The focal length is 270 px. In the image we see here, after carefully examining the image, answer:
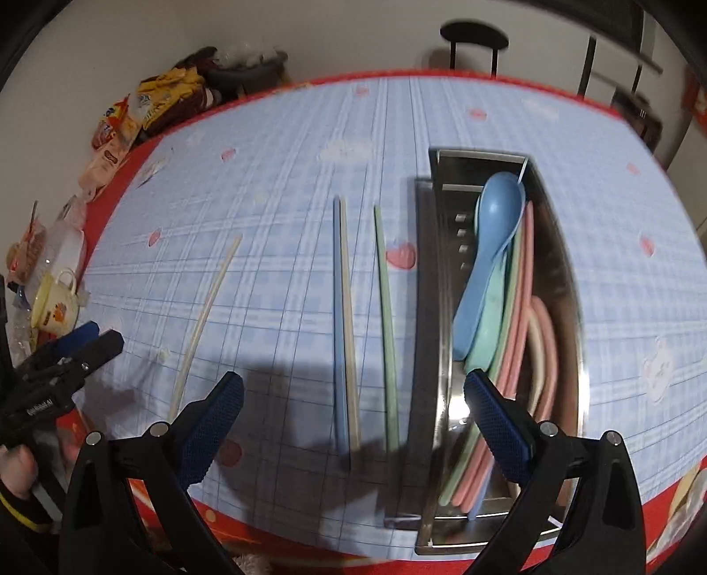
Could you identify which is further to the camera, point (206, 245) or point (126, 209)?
point (126, 209)

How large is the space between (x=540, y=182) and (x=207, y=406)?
25.3 centimetres

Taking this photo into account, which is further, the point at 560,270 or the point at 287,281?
the point at 287,281

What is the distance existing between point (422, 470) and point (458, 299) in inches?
4.75

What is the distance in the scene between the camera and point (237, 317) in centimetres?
21.5

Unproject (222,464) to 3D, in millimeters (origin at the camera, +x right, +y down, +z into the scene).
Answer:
(-101, 133, 166)

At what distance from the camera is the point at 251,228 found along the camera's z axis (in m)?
0.253

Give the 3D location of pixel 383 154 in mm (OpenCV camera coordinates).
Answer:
(34, -149, 262)

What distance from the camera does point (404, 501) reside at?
137 mm

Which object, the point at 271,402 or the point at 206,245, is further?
the point at 206,245

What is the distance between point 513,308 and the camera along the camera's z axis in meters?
0.155

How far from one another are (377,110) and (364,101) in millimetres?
40

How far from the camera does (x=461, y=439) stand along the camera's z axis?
0.475 ft

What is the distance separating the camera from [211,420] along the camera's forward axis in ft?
0.244

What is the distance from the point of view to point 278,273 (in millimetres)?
225

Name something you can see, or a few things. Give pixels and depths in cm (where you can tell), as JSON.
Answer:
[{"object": "blue chopstick", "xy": [339, 331], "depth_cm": 19.2}, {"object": "blue spoon", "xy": [488, 248], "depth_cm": 17.1}, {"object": "tray", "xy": [435, 310]}]

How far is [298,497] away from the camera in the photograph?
5.85 inches

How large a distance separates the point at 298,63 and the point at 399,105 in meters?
0.970
